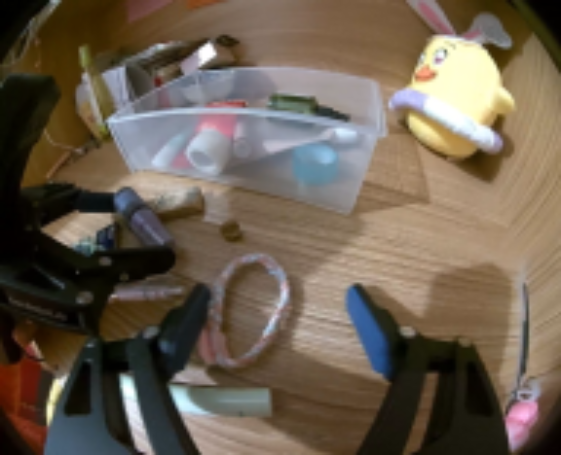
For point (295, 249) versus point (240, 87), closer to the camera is point (295, 249).
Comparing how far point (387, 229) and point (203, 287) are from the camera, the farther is point (387, 229).
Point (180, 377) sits 0.093 metres from the camera.
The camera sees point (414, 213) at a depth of 0.158 metres.
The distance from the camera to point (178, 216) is 0.165 metres.
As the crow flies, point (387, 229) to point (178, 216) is 0.167 metres.
